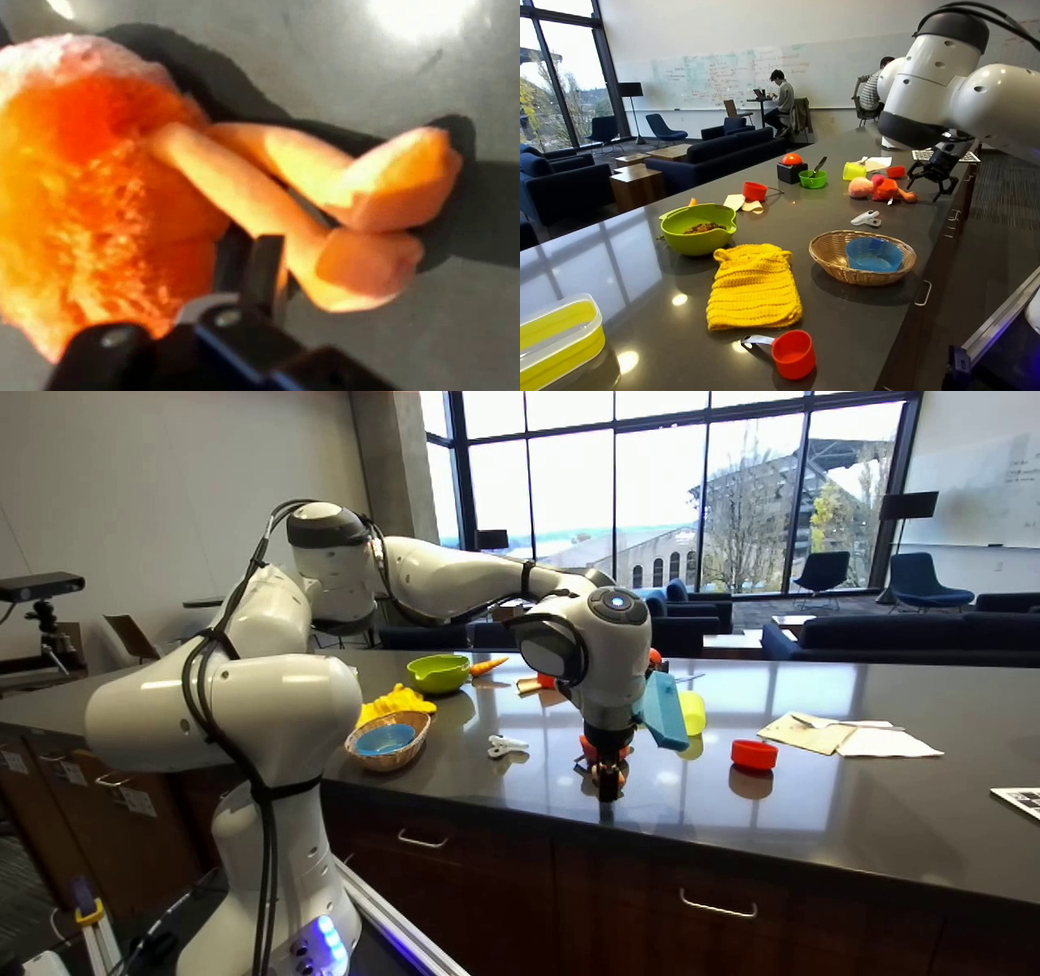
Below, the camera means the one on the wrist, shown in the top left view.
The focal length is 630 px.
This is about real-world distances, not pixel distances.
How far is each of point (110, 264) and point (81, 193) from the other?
0.063 ft

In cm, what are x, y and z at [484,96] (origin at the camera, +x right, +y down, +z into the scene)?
(6.0, -2.6, 16.3)

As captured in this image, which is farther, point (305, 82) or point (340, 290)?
point (305, 82)

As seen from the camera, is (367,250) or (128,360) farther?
(367,250)

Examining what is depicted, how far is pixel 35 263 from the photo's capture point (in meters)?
0.165

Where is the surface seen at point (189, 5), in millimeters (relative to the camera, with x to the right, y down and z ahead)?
(-21, -59, 201)

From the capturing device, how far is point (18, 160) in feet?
0.548

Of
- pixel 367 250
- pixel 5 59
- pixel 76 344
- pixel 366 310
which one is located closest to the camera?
pixel 76 344

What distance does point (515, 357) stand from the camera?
184 mm

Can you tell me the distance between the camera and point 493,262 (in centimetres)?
17.7

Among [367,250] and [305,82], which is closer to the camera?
[367,250]

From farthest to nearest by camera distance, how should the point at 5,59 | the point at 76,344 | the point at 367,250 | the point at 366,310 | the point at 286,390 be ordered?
1. the point at 366,310
2. the point at 5,59
3. the point at 367,250
4. the point at 76,344
5. the point at 286,390

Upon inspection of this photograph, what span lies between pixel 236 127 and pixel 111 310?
62mm

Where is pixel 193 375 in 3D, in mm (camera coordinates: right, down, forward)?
(-11, 32, 114)

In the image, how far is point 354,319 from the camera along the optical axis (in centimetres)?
21.0

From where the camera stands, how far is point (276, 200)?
0.174m

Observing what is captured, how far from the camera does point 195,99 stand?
0.696 ft

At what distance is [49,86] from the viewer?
177 mm

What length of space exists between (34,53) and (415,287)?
13.1 centimetres

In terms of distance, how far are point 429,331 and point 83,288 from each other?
4.11 inches

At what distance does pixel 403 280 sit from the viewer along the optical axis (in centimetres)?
16.4

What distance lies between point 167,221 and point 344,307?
52mm
